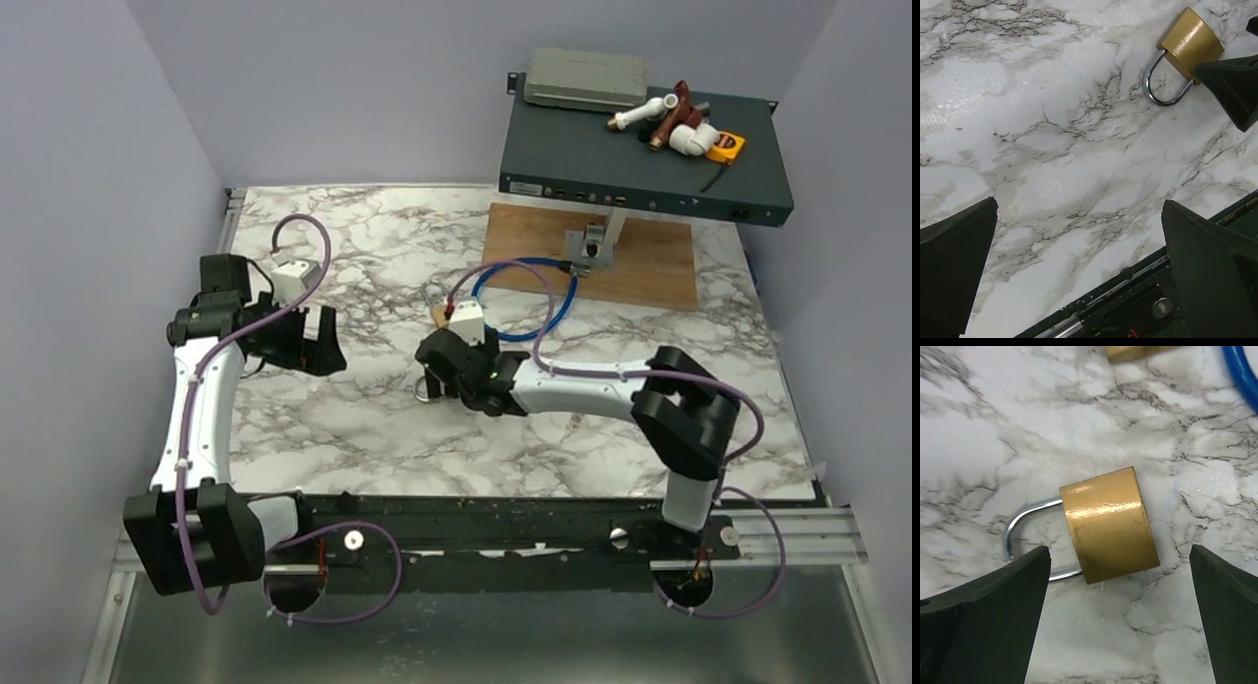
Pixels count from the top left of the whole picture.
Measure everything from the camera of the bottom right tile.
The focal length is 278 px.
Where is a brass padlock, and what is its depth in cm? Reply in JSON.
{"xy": [1108, 525], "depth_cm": 17.3}
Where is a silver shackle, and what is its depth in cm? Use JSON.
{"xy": [1020, 530], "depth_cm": 19.5}
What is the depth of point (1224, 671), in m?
0.098
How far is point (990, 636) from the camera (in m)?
0.085
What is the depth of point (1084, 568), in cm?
17.8
